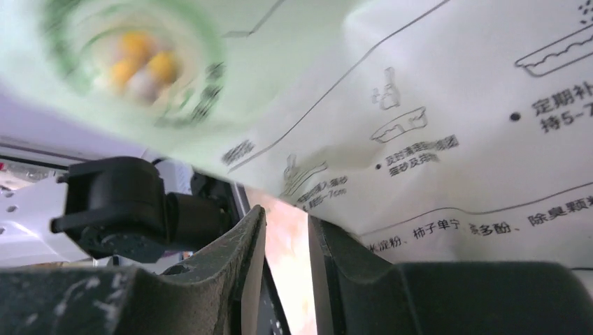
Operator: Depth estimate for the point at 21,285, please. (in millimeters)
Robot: Approximately 32 millimeters.
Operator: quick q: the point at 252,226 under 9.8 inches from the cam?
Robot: Yep
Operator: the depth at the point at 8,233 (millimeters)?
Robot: 225 millimeters from the camera.
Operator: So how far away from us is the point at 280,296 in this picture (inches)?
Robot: 10.7 inches from the camera.
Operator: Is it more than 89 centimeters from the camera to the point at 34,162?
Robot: Nope
